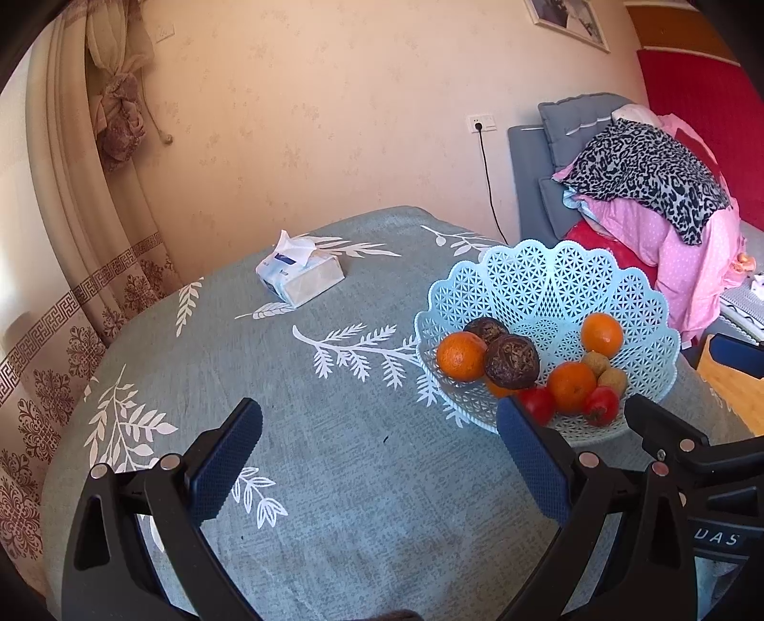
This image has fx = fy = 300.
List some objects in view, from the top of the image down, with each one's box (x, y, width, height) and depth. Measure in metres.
- gray cushion: [538, 93, 95, 78]; 1.038 m
- white wall socket: [467, 114, 30, 19]; 1.184 m
- gray cushion: [539, 178, 43, 62]; 1.219 m
- tissue pack: [256, 232, 88, 76]; 0.386 m
- light blue plastic basket: [414, 240, 266, 206]; 0.268 m
- orange fruit: [581, 313, 43, 45]; 0.188 m
- dark brown round fruit: [463, 317, 46, 28]; 0.236 m
- orange fruit: [436, 332, 51, 50]; 0.195 m
- dark brown round fruit: [485, 334, 55, 56]; 0.172 m
- orange fruit: [547, 362, 50, 53]; 0.166 m
- red tomato: [583, 386, 36, 41]; 0.137 m
- red tomato: [516, 386, 40, 40]; 0.167 m

